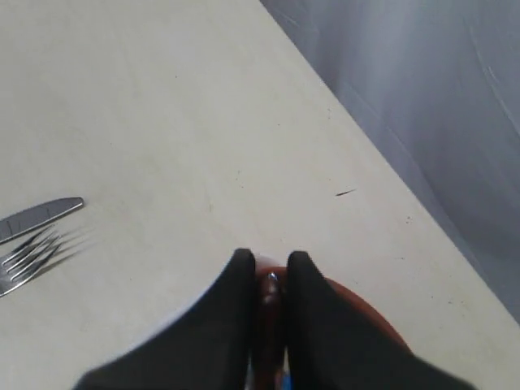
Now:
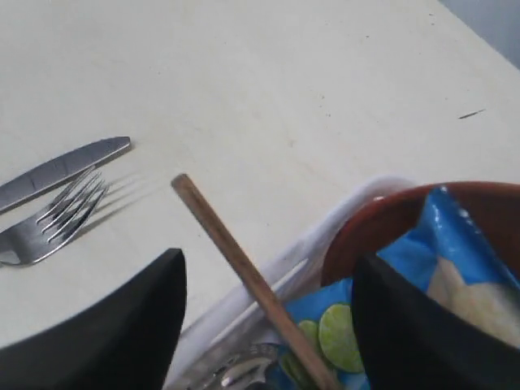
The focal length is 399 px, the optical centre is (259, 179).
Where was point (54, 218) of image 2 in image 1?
[17, 260]
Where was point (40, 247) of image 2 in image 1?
[5, 284]
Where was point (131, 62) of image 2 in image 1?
[88, 132]
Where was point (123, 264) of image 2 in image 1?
[71, 299]
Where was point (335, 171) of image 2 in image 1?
[240, 232]
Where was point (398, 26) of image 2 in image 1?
[302, 118]
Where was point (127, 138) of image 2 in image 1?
[80, 198]
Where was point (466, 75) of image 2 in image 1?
[346, 161]
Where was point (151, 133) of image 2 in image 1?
[101, 194]
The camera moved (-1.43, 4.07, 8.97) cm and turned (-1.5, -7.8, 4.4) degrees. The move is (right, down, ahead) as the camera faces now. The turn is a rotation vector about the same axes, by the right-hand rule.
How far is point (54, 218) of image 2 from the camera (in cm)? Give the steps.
Match in image 1: (17, 260)
Lens distortion: small
With the camera's turn undone = (17, 260) rotated by (1.5, 7.8, -4.4) degrees = (93, 259)
Parallax in y = 259 - 218 = 41 px
Pixels from centre = 259 - 179 = 80 px
Depth = (focal length * move down - pixels from centre * move ahead) / parallax = (399 * 4.07 - 80 * 8.97) / 41 = (1623.93 - 717.6) / 41 = 906.33 / 41 = 22.1 cm
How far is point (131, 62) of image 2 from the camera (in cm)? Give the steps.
Match in image 1: (88, 132)
Lens distortion: small
With the camera's turn undone = (88, 132) rotated by (1.5, 7.8, -4.4) degrees = (145, 135)
Parallax in y = 135 - 62 = 73 px
Pixels from centre = 135 - 179 = -44 px
Depth = (focal length * move down - pixels from centre * move ahead) / parallax = (399 * 4.07 - (-44) * 8.97) / 73 = (1623.93 - (-394.68)) / 73 = 2018.61 / 73 = 27.7 cm
